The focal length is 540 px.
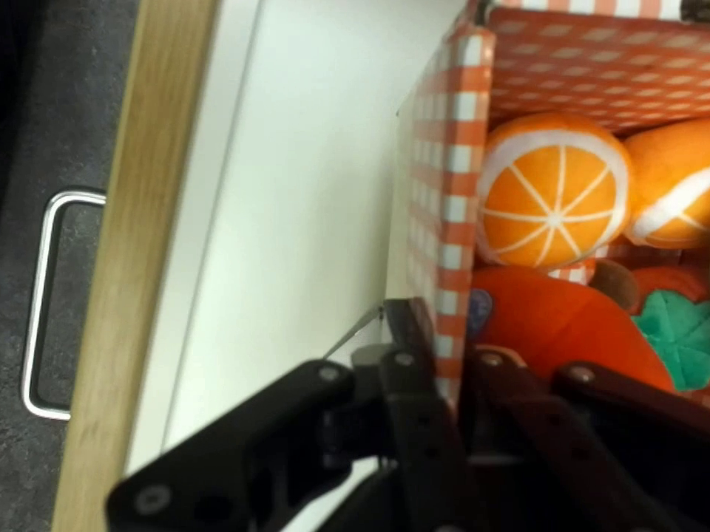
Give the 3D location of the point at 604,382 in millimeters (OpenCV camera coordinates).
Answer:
(53, 25, 120)

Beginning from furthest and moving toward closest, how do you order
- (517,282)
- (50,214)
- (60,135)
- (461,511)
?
1. (60,135)
2. (50,214)
3. (517,282)
4. (461,511)

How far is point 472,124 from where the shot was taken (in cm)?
10.7

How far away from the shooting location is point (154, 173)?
14.3 centimetres

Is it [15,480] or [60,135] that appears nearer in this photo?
[60,135]

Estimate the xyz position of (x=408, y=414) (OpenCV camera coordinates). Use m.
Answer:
(0.010, 0.027, 0.101)

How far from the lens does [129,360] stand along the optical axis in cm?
15.8

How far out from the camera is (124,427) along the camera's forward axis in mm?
165

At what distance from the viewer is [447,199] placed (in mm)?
113

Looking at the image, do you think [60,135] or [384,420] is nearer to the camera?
[384,420]

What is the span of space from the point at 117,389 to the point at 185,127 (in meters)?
0.081

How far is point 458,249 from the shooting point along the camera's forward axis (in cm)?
11.4

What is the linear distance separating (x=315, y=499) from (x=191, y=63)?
0.362 feet

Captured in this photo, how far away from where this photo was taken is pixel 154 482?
0.086m

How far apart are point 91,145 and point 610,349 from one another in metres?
0.924

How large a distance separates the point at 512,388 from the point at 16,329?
1052 millimetres

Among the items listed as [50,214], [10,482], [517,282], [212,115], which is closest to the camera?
[212,115]

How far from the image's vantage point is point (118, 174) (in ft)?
0.463

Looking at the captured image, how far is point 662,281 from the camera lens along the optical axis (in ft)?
0.664

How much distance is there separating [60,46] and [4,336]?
0.519 m

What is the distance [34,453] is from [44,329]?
100.7 cm

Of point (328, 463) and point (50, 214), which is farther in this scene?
point (50, 214)

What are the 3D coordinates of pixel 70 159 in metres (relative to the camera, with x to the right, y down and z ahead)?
(-0.480, -0.181, 0.883)
